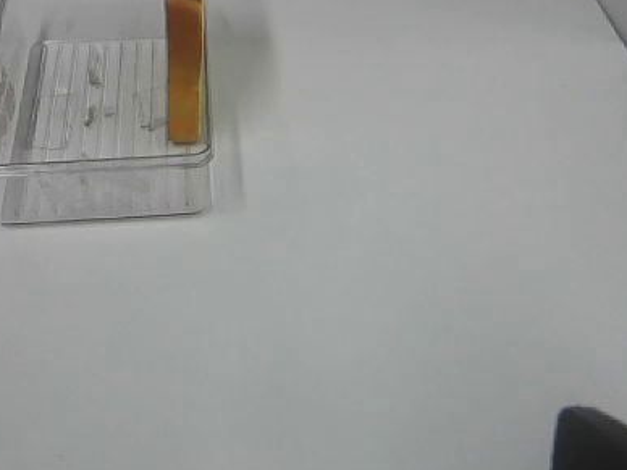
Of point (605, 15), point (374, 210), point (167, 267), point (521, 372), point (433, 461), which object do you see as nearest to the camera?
point (433, 461)

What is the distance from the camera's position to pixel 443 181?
479 mm

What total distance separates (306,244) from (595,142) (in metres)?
0.19

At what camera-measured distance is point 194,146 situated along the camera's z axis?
48.6 cm

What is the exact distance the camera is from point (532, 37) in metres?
0.58

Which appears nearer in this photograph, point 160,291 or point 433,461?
point 433,461

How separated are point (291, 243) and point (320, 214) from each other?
1.09 inches

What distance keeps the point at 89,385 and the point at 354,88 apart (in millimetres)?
267

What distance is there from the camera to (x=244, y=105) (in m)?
0.52

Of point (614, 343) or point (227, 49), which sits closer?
point (614, 343)

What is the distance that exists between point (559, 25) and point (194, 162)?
30.4 centimetres

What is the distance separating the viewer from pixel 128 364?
15.11 inches

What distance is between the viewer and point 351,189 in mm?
472

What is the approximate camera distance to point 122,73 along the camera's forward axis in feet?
1.76

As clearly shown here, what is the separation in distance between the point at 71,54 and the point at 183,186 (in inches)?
7.04

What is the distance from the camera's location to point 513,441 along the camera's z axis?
0.37 m

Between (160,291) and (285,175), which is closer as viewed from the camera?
(160,291)

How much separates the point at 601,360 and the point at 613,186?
4.89 inches

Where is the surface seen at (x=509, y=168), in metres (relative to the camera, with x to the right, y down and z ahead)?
(0.113, -0.038, 0.488)

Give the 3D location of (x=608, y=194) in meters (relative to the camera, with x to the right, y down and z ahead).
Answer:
(0.164, -0.022, 0.477)

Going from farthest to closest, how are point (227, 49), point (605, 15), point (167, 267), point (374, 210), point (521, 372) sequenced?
1. point (605, 15)
2. point (227, 49)
3. point (374, 210)
4. point (167, 267)
5. point (521, 372)

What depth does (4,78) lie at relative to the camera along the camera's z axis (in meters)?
0.48

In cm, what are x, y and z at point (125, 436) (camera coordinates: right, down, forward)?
(-8.5, 9.2, 35.8)
